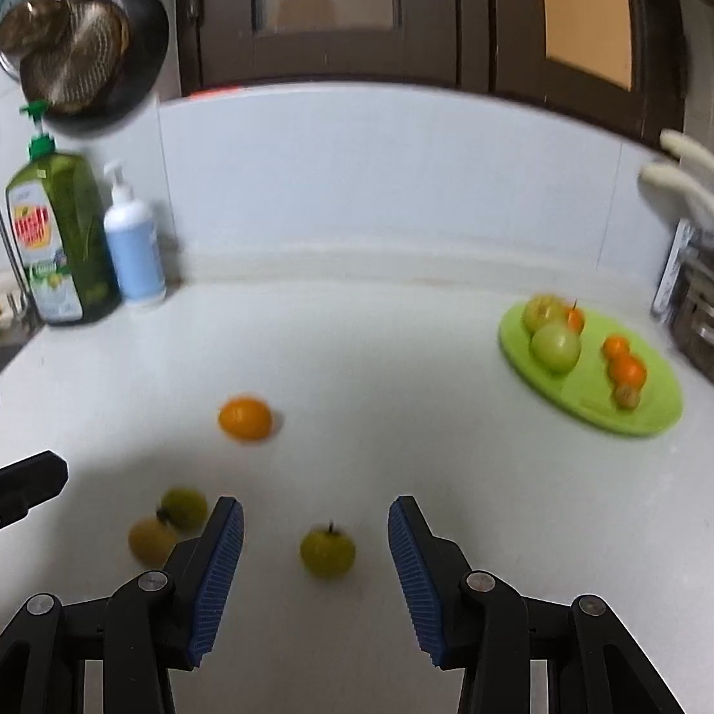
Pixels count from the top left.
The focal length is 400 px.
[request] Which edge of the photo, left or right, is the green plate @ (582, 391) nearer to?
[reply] right
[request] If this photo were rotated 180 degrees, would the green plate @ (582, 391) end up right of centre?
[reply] no
